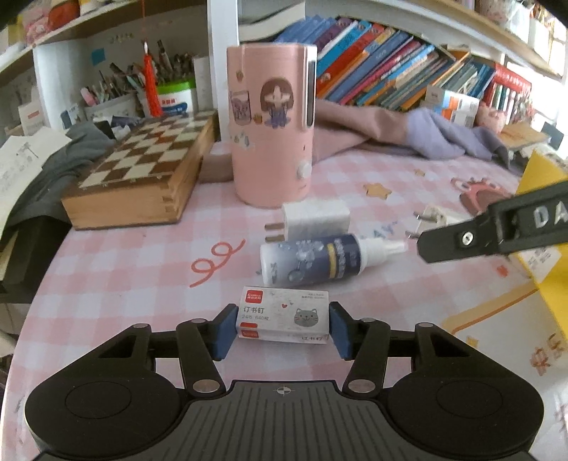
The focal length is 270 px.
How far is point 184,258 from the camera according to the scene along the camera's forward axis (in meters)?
0.22

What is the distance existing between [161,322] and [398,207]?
0.27m

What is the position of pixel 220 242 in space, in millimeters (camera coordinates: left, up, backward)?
(59, 2, -237)

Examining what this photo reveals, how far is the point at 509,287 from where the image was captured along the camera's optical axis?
0.634 ft

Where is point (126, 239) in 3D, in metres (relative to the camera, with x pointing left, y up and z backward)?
(0.162, 0.005, -0.236)

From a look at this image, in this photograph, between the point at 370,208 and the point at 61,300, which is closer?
the point at 61,300

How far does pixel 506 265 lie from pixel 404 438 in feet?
0.92

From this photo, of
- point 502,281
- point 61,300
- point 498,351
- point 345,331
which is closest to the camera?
point 345,331

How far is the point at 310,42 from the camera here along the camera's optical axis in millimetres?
390

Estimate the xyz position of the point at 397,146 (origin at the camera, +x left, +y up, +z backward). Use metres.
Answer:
(-0.189, 0.165, -0.398)

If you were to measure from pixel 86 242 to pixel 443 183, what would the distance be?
0.48 meters

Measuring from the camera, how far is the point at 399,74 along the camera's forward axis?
439 mm

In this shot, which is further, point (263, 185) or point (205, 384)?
point (263, 185)

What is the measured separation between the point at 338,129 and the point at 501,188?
317mm

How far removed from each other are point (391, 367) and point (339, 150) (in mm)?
319

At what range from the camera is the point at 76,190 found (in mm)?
224

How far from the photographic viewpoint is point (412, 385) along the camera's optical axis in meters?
0.06

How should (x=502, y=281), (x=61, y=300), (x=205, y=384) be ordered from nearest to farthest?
(x=205, y=384) → (x=61, y=300) → (x=502, y=281)

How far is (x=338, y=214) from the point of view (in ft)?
0.66

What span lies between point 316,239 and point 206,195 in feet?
0.53

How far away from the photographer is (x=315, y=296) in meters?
0.14

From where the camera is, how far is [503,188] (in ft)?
1.17

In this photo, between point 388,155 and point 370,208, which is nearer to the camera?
point 370,208
